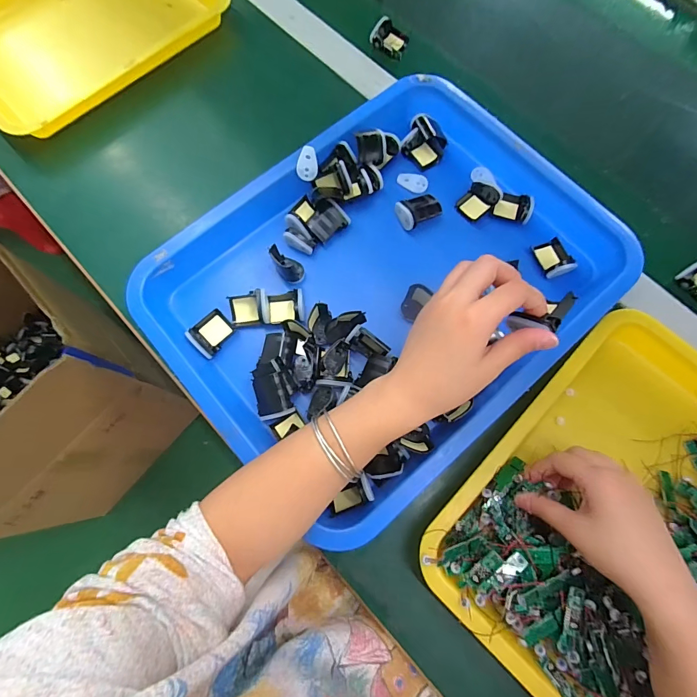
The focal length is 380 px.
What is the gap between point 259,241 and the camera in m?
0.436

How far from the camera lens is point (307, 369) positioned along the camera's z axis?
0.377 meters

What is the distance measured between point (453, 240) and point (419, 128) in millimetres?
143

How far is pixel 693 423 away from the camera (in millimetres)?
372

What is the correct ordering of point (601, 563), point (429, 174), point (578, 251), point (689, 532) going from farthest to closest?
point (429, 174) → point (578, 251) → point (689, 532) → point (601, 563)

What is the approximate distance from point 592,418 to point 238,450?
1.109ft

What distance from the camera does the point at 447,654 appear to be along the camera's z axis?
32.1 centimetres

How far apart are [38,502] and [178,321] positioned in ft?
2.045

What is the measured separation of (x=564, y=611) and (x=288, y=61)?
2.233 ft

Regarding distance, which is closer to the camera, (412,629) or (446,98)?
(412,629)

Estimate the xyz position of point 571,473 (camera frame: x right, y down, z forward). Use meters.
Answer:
(0.176, 0.099, 0.301)

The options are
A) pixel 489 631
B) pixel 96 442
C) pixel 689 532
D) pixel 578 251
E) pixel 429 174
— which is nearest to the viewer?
pixel 489 631

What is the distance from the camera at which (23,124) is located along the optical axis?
447mm

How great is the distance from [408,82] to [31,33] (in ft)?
1.711

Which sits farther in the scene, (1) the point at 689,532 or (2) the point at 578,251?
(2) the point at 578,251

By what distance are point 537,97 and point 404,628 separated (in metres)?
0.640

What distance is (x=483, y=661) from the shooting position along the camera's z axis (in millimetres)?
311

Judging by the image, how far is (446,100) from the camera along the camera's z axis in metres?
0.434

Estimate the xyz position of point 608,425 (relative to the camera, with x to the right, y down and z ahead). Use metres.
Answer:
(0.254, 0.075, 0.372)

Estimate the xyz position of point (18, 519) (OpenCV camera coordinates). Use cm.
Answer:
(-62.5, 32.5, 72.2)

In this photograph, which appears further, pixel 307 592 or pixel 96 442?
pixel 96 442

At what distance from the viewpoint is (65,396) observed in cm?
58.4

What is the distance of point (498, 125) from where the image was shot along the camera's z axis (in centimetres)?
42.6
